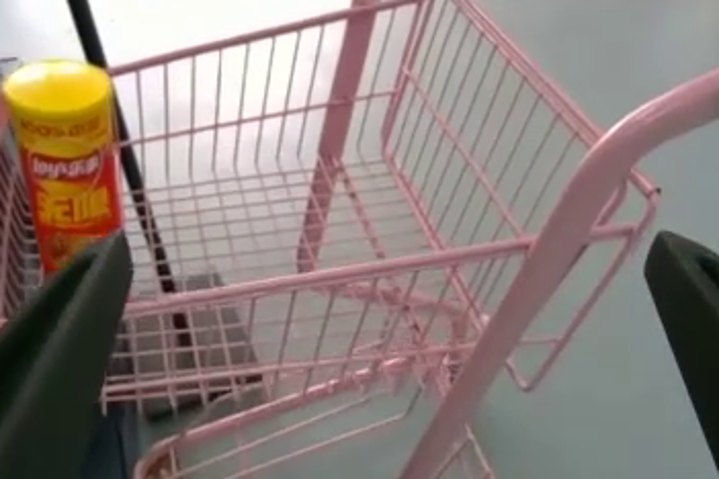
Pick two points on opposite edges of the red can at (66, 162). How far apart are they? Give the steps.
Real size ≈ 6.4 cm
Endpoints: (22, 173), (114, 152)
Size in pixels = √((114 − 22)² + (173 − 152)²) = 94 px
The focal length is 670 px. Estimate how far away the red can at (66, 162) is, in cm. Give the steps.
Depth = focal length × real size / size in pixels = 670 × 6.4 / 94 = 45.6 cm
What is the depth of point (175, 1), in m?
2.292
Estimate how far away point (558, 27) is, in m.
2.332
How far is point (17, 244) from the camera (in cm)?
57.8
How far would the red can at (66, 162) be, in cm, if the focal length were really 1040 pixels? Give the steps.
Depth = focal length × real size / size in pixels = 1040 × 6.4 / 94 = 70.8 cm
